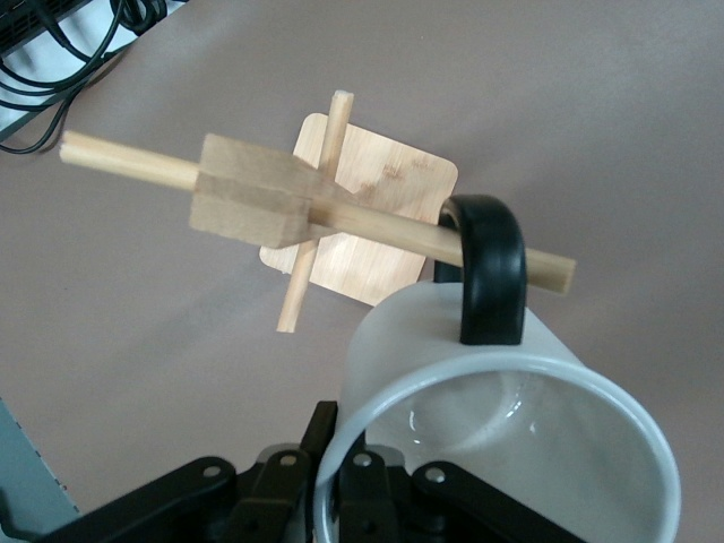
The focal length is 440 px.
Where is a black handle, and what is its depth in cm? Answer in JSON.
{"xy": [491, 274], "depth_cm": 10.9}
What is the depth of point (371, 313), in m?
0.18
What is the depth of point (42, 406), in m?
0.50
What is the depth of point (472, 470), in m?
0.19
